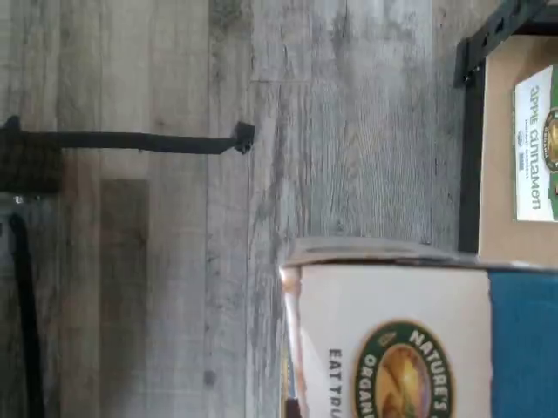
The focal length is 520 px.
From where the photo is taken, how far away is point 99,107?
598 millimetres

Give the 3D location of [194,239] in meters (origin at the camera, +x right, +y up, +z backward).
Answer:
(-0.103, -0.024, -0.589)

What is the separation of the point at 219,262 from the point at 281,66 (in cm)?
22.9

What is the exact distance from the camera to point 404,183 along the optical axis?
0.576 metres

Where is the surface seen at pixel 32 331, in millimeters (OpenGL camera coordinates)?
(-289, -129, -604)

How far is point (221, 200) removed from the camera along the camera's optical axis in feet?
1.929

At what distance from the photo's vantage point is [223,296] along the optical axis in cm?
58.7

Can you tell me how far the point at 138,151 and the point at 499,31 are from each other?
386 mm

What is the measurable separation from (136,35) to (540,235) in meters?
0.472

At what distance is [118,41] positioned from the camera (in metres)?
0.597

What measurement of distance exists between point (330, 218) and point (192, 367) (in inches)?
8.97

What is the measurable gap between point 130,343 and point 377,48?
42.8 centimetres

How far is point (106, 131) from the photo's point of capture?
59.7 cm

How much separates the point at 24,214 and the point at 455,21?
52.6 cm

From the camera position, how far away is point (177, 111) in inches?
23.32

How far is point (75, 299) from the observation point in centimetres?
59.9

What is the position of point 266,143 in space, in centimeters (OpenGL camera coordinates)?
(-2.2, 8.4, -58.5)

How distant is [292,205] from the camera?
1.910ft
